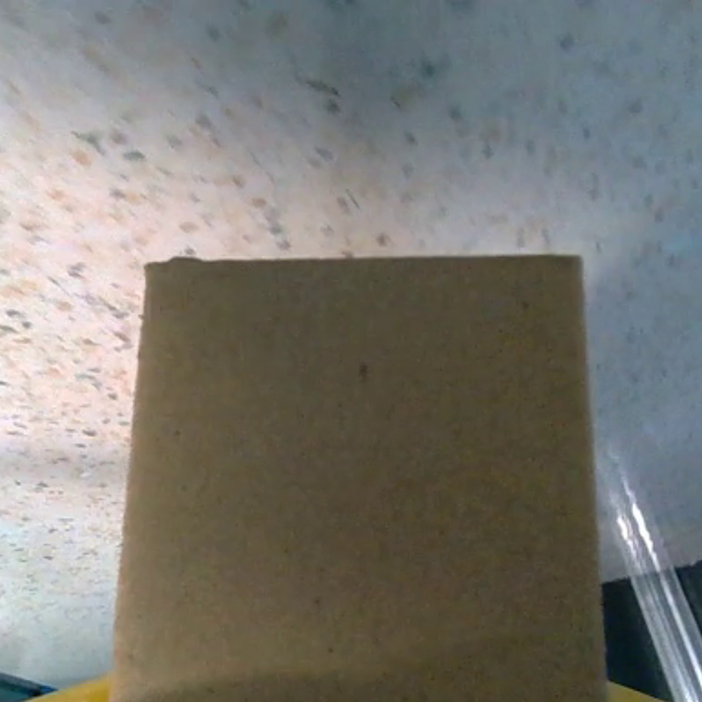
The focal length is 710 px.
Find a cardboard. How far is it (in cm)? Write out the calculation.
Pixel: (361, 681)
Edges: (123, 565), (596, 563)
Apparent size = √((596 − 123)² + (565 − 563)²) = 473 px
Physical size ≈ 3.8 cm
Depth = focal length × physical size / apparent size = 710 × 3.8 / 473 = 5.7 cm
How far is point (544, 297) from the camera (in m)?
0.060
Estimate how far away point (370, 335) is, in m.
0.060
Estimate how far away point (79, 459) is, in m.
0.206
